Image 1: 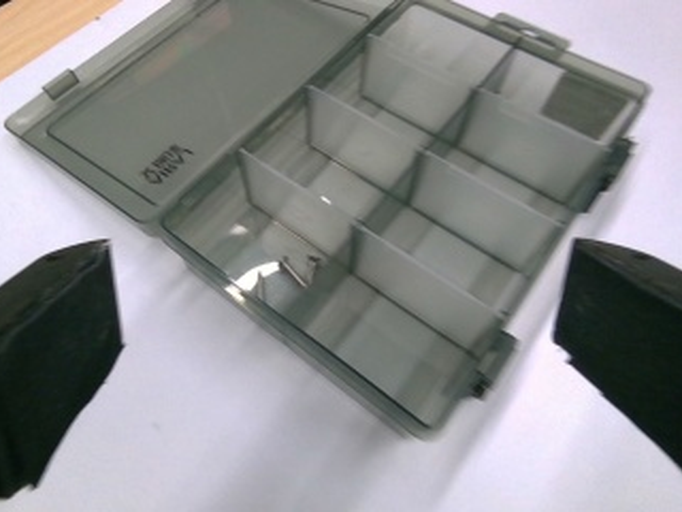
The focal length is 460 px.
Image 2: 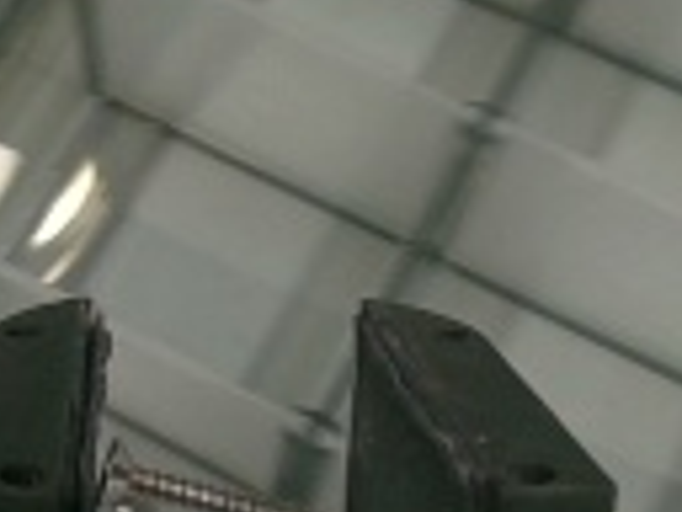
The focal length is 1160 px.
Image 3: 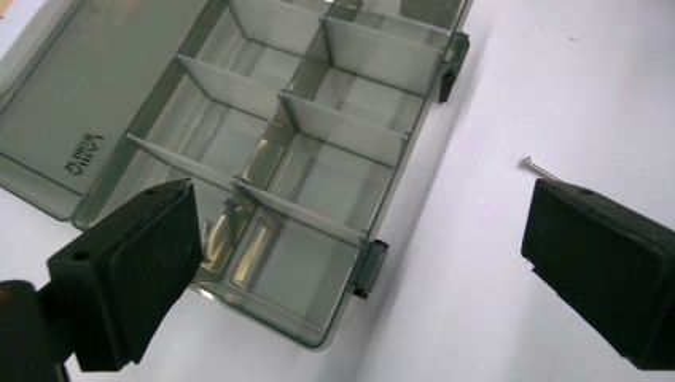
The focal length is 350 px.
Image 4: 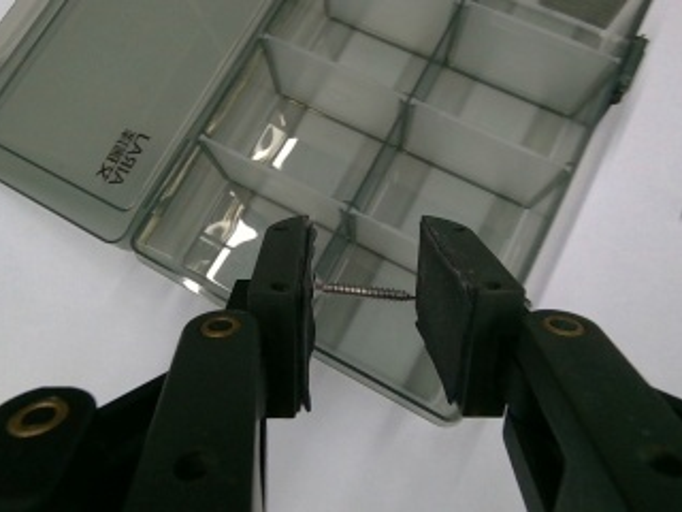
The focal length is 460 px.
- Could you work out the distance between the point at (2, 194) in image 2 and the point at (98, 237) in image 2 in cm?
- Roughly 1.8 centimeters.
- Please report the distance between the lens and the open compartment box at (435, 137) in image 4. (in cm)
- Its depth is about 18.5 centimeters.
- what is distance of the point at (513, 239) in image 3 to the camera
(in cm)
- I'd estimate 17.6 centimeters.
